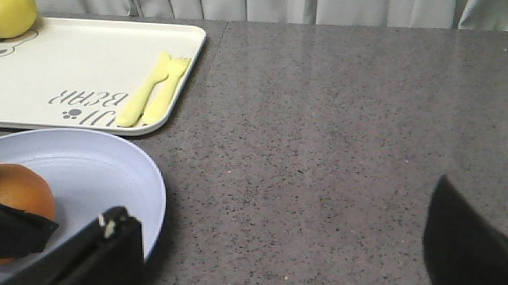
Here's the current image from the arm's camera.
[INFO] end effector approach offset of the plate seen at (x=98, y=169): 25.2 cm
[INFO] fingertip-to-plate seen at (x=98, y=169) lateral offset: 16.0 cm to the left
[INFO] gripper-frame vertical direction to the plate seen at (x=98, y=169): down
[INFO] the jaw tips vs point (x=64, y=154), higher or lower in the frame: lower
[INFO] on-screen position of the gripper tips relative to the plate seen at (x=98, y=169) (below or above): below
